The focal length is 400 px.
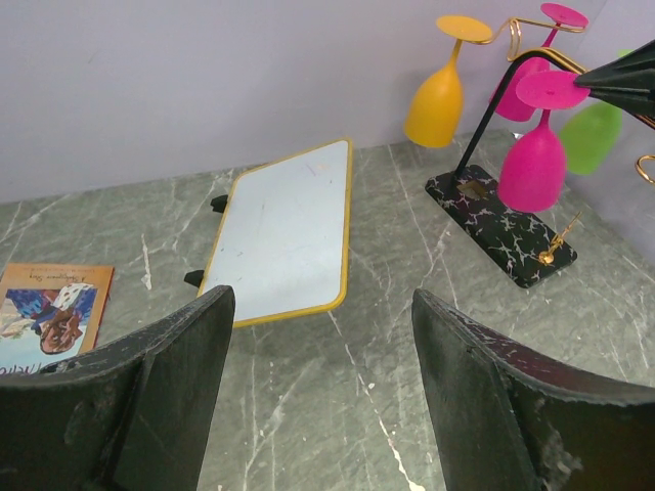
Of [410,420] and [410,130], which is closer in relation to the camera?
[410,420]

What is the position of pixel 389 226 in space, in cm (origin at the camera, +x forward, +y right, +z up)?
(68.5, 10.7, 3.7)

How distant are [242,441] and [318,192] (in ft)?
1.046

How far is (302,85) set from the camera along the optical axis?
65.6 centimetres

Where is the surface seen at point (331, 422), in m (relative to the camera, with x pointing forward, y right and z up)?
(0.468, 0.005, -0.205)

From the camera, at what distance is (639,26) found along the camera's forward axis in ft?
2.293

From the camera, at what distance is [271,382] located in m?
0.489

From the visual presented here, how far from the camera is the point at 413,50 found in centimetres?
68.6

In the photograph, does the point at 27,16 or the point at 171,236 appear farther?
the point at 171,236

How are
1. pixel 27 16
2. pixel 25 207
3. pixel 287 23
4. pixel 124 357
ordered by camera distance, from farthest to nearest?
pixel 25 207
pixel 287 23
pixel 27 16
pixel 124 357

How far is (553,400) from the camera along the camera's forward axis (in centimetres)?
6.0

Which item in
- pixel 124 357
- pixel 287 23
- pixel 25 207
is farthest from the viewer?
pixel 25 207

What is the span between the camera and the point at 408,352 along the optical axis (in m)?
0.539

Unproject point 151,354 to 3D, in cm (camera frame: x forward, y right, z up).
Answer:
(8.7, -3.8, -2.3)

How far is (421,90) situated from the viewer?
598 millimetres

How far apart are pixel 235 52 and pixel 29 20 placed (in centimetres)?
24.3

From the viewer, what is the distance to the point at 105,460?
6.7 cm

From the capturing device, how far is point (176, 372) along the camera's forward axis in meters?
0.096

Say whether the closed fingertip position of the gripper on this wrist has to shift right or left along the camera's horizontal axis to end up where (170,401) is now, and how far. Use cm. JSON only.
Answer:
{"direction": "left", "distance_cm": 3.8}

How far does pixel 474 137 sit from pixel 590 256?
29.6cm

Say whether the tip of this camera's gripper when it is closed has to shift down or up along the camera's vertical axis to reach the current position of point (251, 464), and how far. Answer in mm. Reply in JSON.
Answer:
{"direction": "down", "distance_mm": 215}

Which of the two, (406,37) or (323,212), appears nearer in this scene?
(323,212)

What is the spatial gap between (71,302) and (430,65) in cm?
69.0

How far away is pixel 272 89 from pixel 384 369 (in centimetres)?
46.0

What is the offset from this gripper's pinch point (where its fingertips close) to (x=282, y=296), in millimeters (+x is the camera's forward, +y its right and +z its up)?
(305, -50, -35)

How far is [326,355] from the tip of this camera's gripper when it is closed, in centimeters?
39.0

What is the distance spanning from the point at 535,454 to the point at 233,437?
0.441 metres
